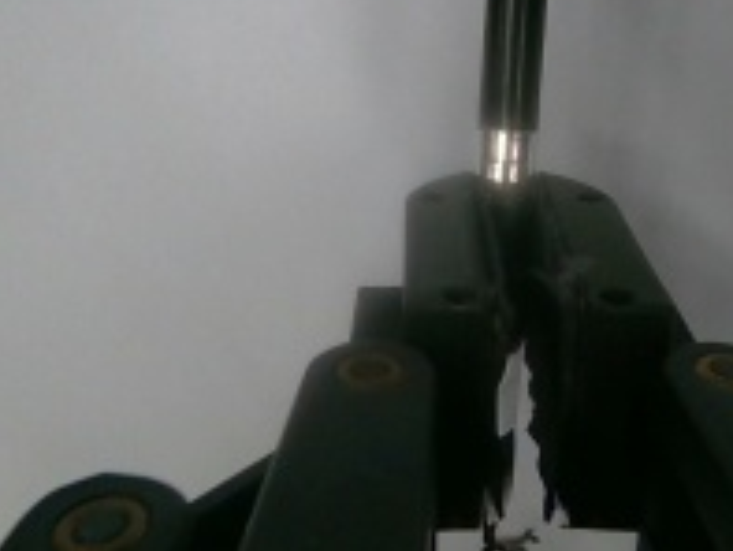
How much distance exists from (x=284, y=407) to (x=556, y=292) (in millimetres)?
76

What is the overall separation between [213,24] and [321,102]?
0.074 ft

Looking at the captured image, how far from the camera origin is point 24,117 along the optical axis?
142mm

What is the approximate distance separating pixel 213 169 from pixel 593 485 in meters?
0.09

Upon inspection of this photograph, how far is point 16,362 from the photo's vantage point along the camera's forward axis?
15.0 centimetres

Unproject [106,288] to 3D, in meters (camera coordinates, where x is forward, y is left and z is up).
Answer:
(0.145, 0.045, -0.002)

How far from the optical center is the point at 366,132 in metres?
0.14

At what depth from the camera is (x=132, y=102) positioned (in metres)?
0.14

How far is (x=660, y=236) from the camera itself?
5.18 inches

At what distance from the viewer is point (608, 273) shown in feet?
0.26

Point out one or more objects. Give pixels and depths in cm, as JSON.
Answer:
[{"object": "silver collar", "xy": [507, 154], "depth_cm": 8.7}]

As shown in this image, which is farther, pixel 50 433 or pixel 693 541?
pixel 50 433

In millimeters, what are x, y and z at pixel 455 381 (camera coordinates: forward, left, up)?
(77, -9, -10)

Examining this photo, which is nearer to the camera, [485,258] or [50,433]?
[485,258]

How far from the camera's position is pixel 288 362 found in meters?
0.14

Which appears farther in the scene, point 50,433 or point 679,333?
point 50,433

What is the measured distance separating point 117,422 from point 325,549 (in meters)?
0.10

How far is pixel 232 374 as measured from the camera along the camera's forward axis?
0.14m
